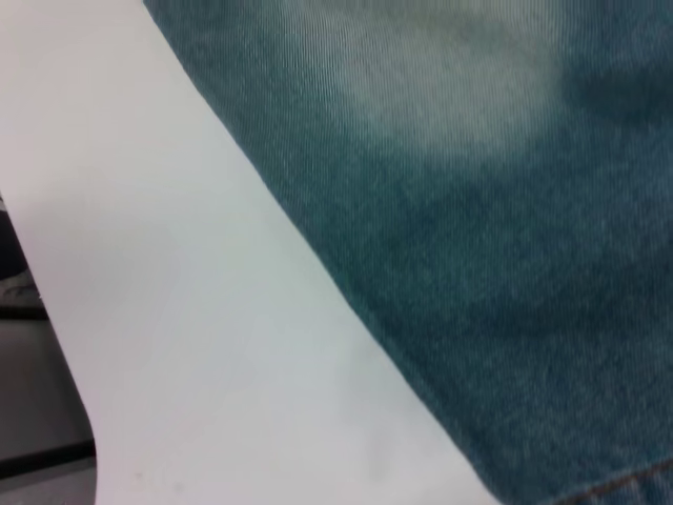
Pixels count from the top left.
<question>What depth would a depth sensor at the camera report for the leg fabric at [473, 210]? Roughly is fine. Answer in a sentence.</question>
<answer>Seen from the camera, the leg fabric at [473, 210] lies at a depth of 204 millimeters.</answer>
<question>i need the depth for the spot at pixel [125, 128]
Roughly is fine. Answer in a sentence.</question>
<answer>The spot at pixel [125, 128] is at a depth of 264 millimeters.</answer>
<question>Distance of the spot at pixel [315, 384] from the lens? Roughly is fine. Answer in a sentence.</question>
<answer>The spot at pixel [315, 384] lies at roughly 224 millimeters from the camera.</answer>
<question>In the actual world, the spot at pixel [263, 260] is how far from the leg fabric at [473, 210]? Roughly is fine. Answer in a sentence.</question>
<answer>The segment joining the spot at pixel [263, 260] and the leg fabric at [473, 210] has a length of 80 millimeters.</answer>
